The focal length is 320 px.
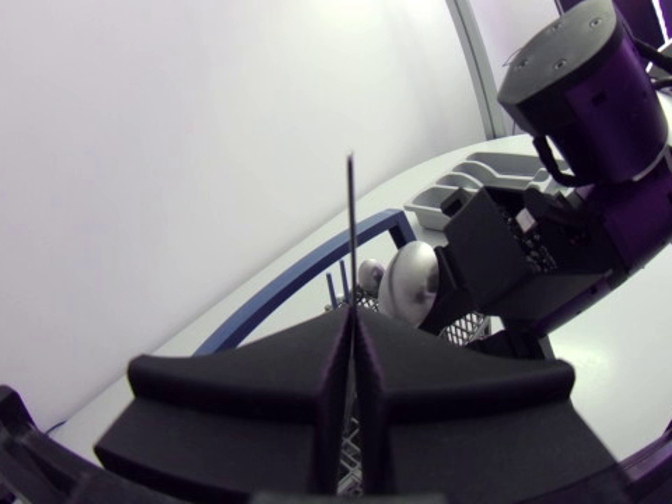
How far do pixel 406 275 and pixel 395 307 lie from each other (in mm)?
21

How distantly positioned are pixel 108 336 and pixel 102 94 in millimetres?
500

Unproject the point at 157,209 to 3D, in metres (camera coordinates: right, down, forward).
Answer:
(-0.368, -0.081, 0.576)

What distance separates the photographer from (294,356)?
60mm

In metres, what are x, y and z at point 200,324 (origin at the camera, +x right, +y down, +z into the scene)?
(-0.287, 0.156, 0.621)

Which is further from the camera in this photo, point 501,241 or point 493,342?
point 493,342

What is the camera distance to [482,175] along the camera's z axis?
63.3cm

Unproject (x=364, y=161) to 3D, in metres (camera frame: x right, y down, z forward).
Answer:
(0.082, -0.258, 0.881)

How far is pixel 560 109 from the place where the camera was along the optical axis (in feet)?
0.246

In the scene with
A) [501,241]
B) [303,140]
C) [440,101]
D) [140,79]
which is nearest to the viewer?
[501,241]

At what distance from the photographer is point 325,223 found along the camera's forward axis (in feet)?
2.746

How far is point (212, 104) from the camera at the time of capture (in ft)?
1.961

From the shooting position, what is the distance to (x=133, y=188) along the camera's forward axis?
536mm

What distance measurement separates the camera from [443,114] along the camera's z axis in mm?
1059

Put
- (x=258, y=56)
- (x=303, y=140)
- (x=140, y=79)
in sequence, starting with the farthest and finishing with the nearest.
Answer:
(x=303, y=140)
(x=258, y=56)
(x=140, y=79)

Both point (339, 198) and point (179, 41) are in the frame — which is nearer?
point (179, 41)

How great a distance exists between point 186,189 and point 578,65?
0.672 meters

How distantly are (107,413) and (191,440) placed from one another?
682mm

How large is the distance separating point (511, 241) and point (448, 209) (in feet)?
0.355

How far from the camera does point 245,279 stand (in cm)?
72.5

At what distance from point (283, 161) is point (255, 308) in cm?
61.0

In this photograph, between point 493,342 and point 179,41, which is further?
point 179,41

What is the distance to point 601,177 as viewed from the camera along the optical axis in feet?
0.278
